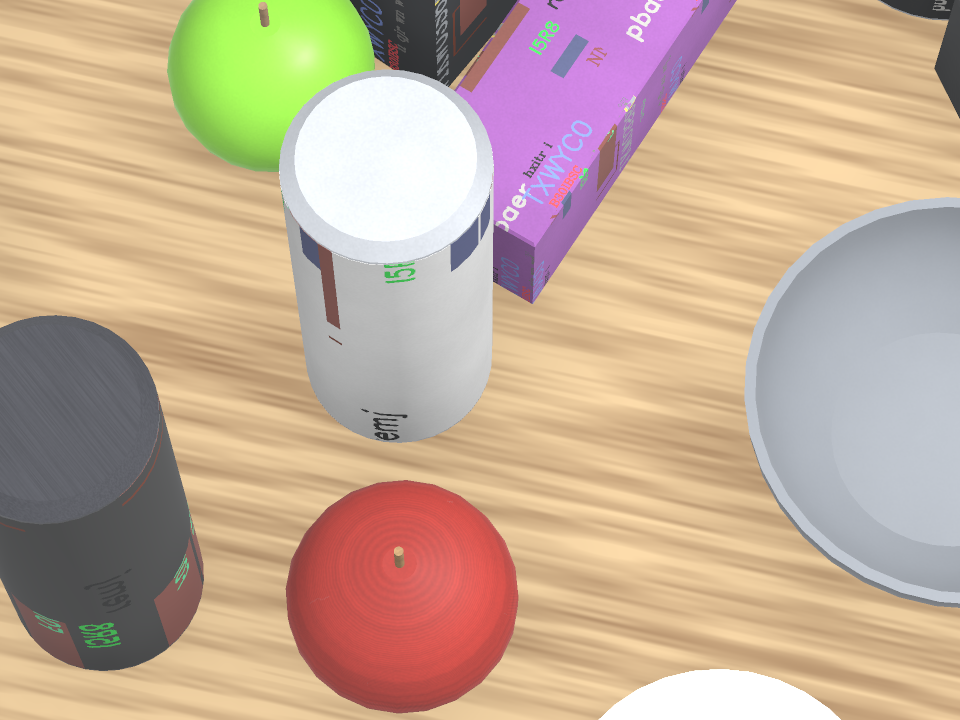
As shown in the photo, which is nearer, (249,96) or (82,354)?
(82,354)

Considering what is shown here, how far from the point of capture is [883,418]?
858mm

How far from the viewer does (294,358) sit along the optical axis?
2.853 feet

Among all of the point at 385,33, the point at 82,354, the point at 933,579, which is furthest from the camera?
the point at 385,33

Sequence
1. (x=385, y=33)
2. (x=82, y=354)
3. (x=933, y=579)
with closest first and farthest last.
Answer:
(x=82, y=354)
(x=933, y=579)
(x=385, y=33)

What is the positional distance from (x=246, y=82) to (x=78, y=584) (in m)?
0.16

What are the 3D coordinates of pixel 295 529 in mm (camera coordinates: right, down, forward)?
(-52, 48, 850)

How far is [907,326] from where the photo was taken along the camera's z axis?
2.845 feet

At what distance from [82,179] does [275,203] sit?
0.189ft

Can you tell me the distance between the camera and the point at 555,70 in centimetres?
85.7

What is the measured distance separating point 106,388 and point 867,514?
0.24 m

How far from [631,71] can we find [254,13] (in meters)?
0.11

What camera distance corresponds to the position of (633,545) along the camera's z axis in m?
0.85

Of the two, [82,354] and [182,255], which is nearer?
[82,354]

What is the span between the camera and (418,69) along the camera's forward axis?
35.06 inches

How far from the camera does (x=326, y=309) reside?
780mm

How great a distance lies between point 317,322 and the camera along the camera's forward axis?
0.80m

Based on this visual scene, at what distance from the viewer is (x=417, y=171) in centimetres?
74.4

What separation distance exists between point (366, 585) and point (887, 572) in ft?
0.48

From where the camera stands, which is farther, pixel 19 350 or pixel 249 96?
pixel 249 96

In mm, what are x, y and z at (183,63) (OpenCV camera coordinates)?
(-84, -84, 856)

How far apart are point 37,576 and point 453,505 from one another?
11.4 cm

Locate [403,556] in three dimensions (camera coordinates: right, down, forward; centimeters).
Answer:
(-2.0, 5.1, 78.0)
